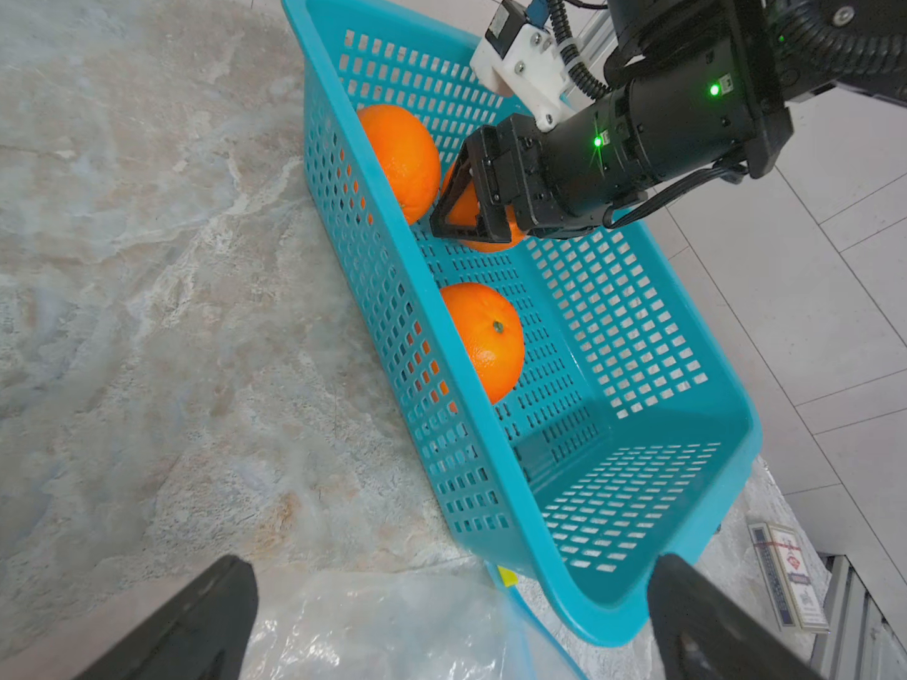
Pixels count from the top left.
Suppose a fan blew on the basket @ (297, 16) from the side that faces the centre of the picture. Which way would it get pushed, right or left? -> left
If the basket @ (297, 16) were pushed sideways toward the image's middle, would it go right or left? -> right
